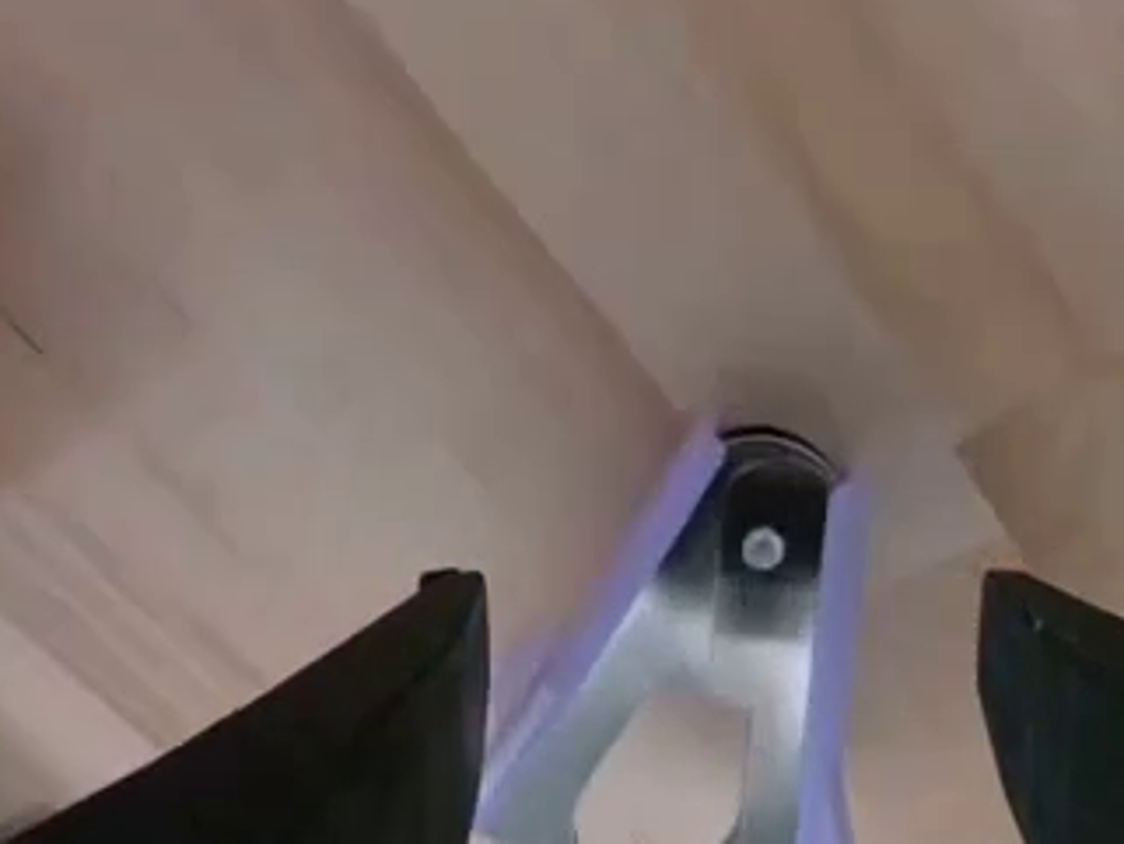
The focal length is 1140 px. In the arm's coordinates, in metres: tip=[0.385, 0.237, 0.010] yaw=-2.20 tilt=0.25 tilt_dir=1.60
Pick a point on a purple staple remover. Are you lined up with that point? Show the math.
Purple staple remover: at (726, 604)
Going straight down, the gripper lands at: (747, 617)
Error right in the image: about -0.002 m
Error up in the image: about 0.001 m
Image right, in the arm's axes = (cos(yaw), sin(yaw)) = (cos(-2.20), sin(-2.20)) = (-0.589, -0.808)
Image up, in the arm's axes = (-sin(yaw), cos(yaw)) = (0.808, -0.589)
Move = error right * image right + error up * image up = -0.002 * (-0.589, -0.808) + 0.001 * (0.808, -0.589) = (0.002, 0.001) m
New position = tip + move = (0.385, 0.237) + (0.002, 0.001) = (0.387, 0.238) m
Distance to move = sqrt(0.002^2 + 0.001^2) = 0.002 m
Lined up (within 0.02 m)? 0.002 < 0.02, so yes
